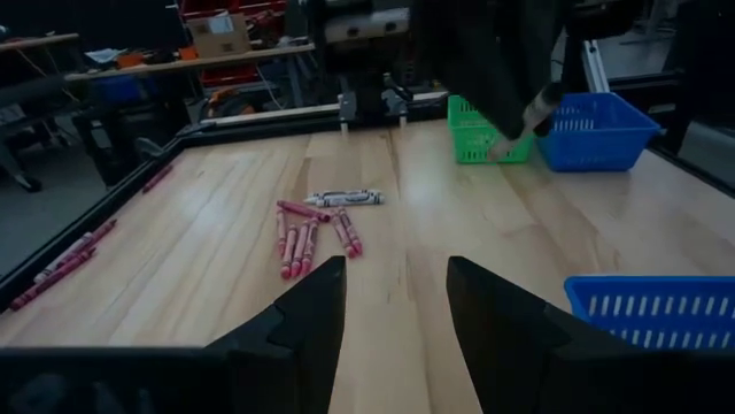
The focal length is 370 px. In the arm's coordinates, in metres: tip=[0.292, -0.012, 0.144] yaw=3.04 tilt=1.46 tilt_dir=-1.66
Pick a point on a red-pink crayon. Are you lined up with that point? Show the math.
Red-pink crayon: pixel (296, 208)
Going straight down, the gripper lands: below the picture
Gap right in the picture ≈ -0.112 m
Gap up in the picture ≈ 0.309 m
Picture right, in the arm's axes = (cos(yaw), sin(yaw)) = (cos(3.04), sin(3.04)) = (-0.995, 0.101)
Picture up, in the arm's axes = (-sin(yaw), cos(yaw)) = (-0.101, -0.995)
Move = gap right × picture right + gap up × picture up = -0.112 × (-0.995, 0.101) + 0.309 × (-0.101, -0.995) = (0.080, -0.319) m
Goal = tip + move = (0.292, -0.012) + (0.080, -0.319) = (0.372, -0.331) m
Length of the move = √(0.080² + (-0.319)²) = 0.329 m
Lined up (within 0.02 m)? 0.329 ≥ 0.02, so no
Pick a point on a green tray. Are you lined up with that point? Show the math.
Green tray: pixel (476, 133)
Going straight down, the gripper lands: below the picture
Gap right in the picture ≈ 0.117 m
Gap up in the picture ≈ 0.379 m
Picture right, in the arm's axes = (cos(yaw), sin(yaw)) = (cos(3.04), sin(3.04)) = (-0.995, 0.101)
Picture up, in the arm's axes = (-sin(yaw), cos(yaw)) = (-0.101, -0.995)
Move = gap right × picture right + gap up × picture up = 0.117 × (-0.995, 0.101) + 0.379 × (-0.101, -0.995) = (-0.155, -0.365) m
Goal = tip + move = (0.292, -0.012) + (-0.155, -0.365) = (0.137, -0.377) m
Length of the move = √((-0.155)² + (-0.365)²) = 0.397 m
Lined up (within 0.02 m)? 0.397 ≥ 0.02, so no
